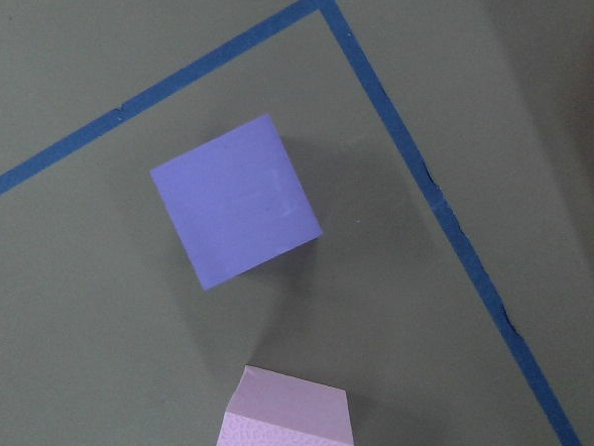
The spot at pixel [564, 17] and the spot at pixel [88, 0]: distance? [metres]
It comes to 0.265 metres.
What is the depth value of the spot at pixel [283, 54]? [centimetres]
It's about 26.3 centimetres away.
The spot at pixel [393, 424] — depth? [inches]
Roughly 10.5 inches from the viewpoint.
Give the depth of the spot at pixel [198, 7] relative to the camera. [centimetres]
The camera is 26.3 centimetres from the spot at pixel [198, 7].
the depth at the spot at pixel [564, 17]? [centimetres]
The spot at pixel [564, 17] sits about 25.6 centimetres away.
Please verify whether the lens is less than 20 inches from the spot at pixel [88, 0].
Yes.
